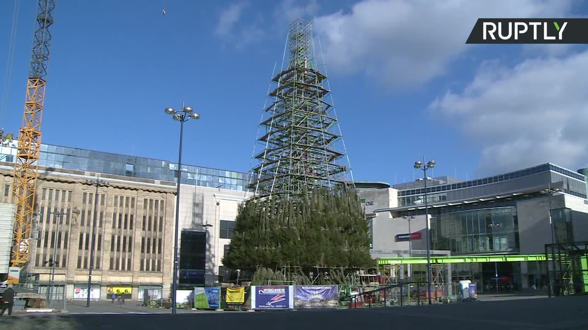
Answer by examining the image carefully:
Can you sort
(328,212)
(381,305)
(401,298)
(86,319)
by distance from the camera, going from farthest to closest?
(328,212) → (381,305) → (401,298) → (86,319)

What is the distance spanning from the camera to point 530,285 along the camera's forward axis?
254ft

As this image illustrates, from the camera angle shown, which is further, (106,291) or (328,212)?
(106,291)

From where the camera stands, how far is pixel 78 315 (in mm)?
16594

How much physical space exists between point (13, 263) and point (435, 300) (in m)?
55.7

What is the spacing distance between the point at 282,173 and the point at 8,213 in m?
30.7

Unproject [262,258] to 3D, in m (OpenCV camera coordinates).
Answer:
(-3.35, 9.96, 54.91)

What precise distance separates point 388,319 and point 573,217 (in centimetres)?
6940

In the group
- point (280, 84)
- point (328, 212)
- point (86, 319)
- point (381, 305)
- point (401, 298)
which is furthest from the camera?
point (280, 84)

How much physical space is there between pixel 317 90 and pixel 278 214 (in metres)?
21.6

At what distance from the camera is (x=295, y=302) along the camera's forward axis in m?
37.3

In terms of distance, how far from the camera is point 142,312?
134 ft

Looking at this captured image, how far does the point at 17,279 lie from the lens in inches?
2384

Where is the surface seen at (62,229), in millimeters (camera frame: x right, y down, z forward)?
(-34490, 9693, 76812)

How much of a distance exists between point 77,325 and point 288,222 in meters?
42.4

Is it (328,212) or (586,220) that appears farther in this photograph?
(586,220)

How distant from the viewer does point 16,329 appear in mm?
13086

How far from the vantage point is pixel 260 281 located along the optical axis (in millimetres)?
52062

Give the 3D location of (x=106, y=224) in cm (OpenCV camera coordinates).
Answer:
(-2910, 930, 7988)

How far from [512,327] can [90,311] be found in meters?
35.2

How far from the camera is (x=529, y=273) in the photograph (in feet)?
254

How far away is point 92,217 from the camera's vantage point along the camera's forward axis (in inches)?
3113

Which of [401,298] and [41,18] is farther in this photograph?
[41,18]
